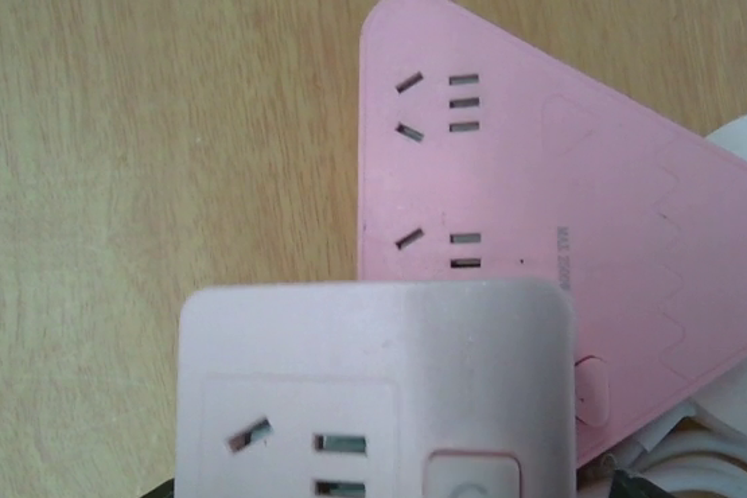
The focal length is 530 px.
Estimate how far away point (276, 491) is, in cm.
7.3
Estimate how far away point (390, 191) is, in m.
0.136
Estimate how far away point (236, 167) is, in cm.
16.2
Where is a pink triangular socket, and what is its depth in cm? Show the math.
Position in the image: (689, 256)
Edges: (360, 145), (744, 357)
Span in the image = √((744 - 360)² + (357 - 145)²) = 439 px
True span ≈ 10.5 cm
Depth = focal length · true span / span in the image = 530 · 10.5 / 439 = 12.7 cm
